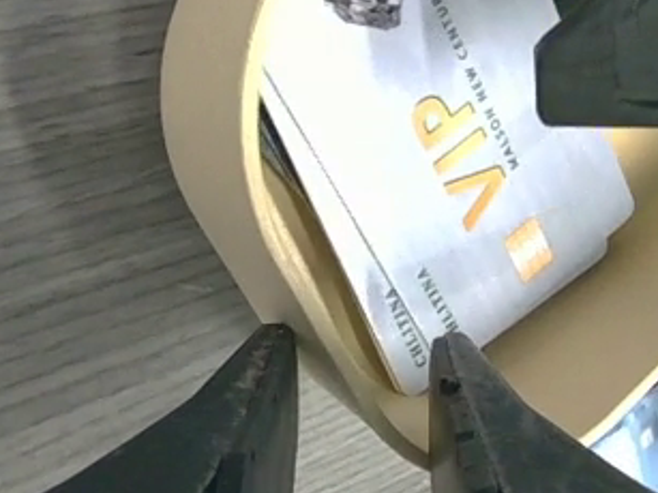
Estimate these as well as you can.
depth of the tan tray near (204, 121) - 5.2 in
the spot at (97, 427) vs the spot at (624, 464) nearer camera - the spot at (97, 427)
sensor-to-spot at (513, 151) distance - 6.7 in
the spot at (5, 399) depth (from camera) - 6.0 in
greater camera distance (the spot at (581, 131), the spot at (174, 153)) - the spot at (581, 131)
the spot at (125, 389) depth estimate - 6.4 in
distance the spot at (581, 131) to the tan tray near (204, 121) - 3.2 in
